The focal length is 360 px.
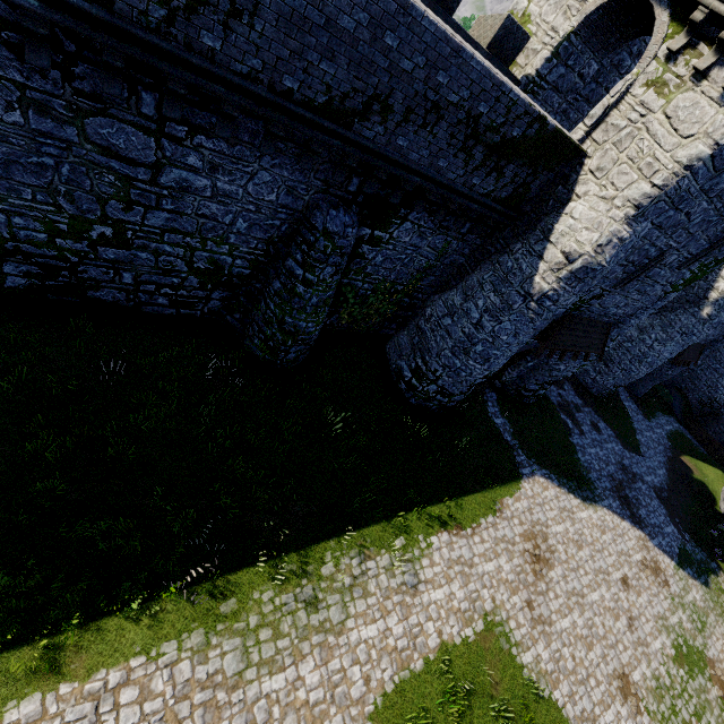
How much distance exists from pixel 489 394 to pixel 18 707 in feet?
63.7

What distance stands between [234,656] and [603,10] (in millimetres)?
20553

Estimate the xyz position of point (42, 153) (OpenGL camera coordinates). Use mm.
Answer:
(-6442, 4207, -7297)

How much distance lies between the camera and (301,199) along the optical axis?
396 inches

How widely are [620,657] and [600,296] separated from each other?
1432 centimetres

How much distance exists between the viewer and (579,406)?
25.8m

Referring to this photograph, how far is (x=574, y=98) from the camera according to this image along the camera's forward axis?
15.6m

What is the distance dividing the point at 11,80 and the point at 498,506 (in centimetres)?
1851

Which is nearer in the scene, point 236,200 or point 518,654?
point 236,200

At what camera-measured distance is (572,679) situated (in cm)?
1259

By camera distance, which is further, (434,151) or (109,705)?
(434,151)

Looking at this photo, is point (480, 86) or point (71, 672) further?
point (480, 86)

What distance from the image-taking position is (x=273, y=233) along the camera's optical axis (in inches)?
423

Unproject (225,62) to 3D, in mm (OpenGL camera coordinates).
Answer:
(-2470, 5421, -6559)

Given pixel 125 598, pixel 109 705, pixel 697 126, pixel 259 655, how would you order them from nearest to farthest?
pixel 109 705
pixel 125 598
pixel 259 655
pixel 697 126

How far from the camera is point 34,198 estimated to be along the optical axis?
796 centimetres

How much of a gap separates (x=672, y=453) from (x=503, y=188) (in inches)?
1251

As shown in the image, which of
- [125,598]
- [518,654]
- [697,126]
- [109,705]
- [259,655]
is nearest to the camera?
[109,705]

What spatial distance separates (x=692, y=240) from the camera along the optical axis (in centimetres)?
1269

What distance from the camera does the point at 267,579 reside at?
30.9 ft

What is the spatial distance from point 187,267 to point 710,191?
50.4ft

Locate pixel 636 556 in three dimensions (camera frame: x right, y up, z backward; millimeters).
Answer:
(14185, -10032, -18719)

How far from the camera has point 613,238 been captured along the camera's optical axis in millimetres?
10672
